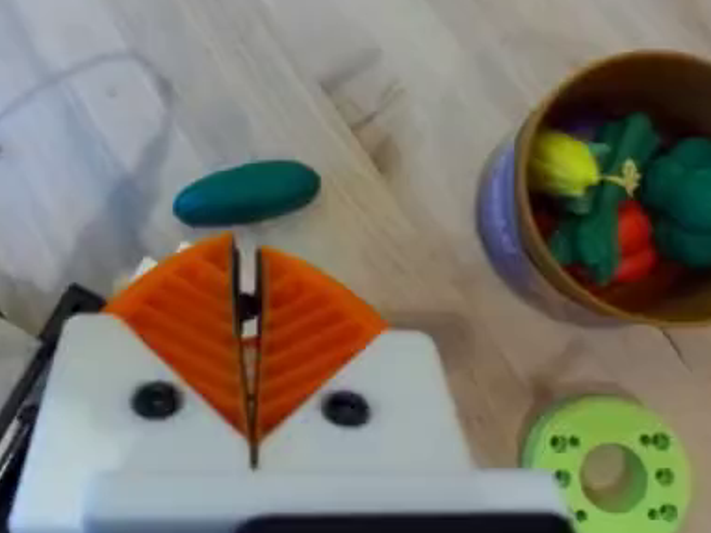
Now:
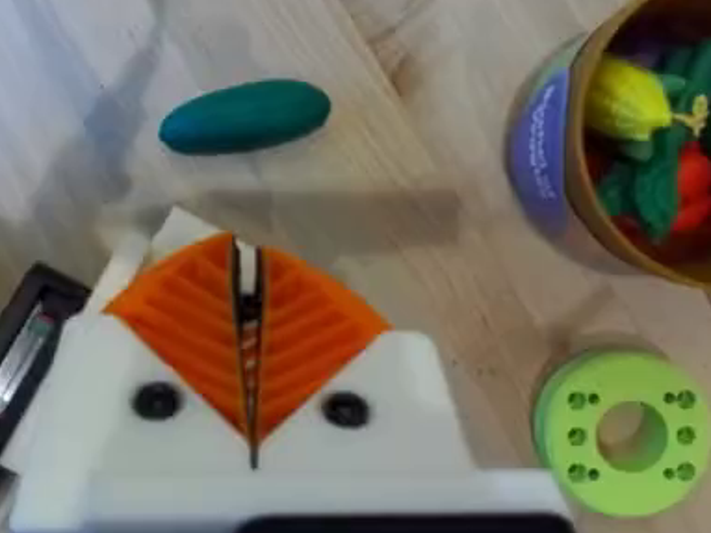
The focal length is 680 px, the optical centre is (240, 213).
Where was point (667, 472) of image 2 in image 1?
[651, 513]
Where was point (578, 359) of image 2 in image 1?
[558, 405]
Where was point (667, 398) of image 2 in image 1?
[643, 440]
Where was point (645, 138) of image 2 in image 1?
[579, 194]
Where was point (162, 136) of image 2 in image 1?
[176, 211]
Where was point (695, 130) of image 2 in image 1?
[628, 190]
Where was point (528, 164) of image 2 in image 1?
[493, 225]
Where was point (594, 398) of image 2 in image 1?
[575, 441]
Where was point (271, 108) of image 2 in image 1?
[269, 183]
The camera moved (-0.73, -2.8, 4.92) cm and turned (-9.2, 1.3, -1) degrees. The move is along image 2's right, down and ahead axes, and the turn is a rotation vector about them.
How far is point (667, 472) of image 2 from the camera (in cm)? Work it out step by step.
Match in image 1: (651, 513)
Lens distortion: small
Corrected for the turn = (651, 513) rotated by (9.2, -1.3, 1) degrees = (604, 394)
Shift in y = 394 − 472 = -78 px
Pixels from centre = 394 − 213 = 181 px
Depth = (focal length × move down − pixels from centre × move ahead) / shift = (680 × (-2.8) − 181 × 4.92) / (-78) = (-1904 − 890.52) / (-78) = -2794.52 / (-78) = 35.8 cm
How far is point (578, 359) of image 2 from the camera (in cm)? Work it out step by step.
Match in image 1: (558, 405)
Lens distortion: small
Corrected for the turn = (558, 405) rotated by (9.2, -1.3, 1) degrees = (527, 295)
Shift in y = 295 − 359 = -64 px
Pixels from centre = 295 − 213 = 82 px
Depth = (focal length × move down − pixels from centre × move ahead) / shift = (680 × (-2.8) − 82 × 4.92) / (-64) = (-1904 − 403.44) / (-64) = -2307.44 / (-64) = 36.1 cm
